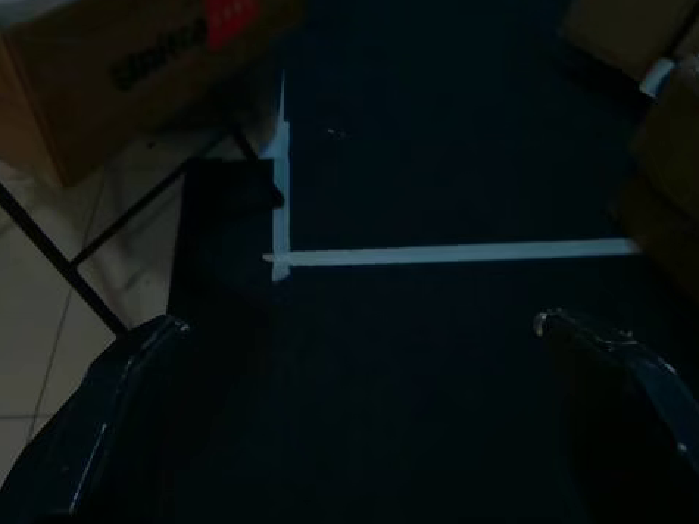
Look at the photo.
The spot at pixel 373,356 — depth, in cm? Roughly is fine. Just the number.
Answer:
94
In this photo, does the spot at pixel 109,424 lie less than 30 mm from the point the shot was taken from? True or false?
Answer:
false
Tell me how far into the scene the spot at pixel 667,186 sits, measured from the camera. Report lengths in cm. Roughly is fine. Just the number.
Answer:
95
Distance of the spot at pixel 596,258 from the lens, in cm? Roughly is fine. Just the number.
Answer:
108
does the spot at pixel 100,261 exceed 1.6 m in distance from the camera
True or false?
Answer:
false
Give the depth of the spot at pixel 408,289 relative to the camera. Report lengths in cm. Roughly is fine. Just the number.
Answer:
103
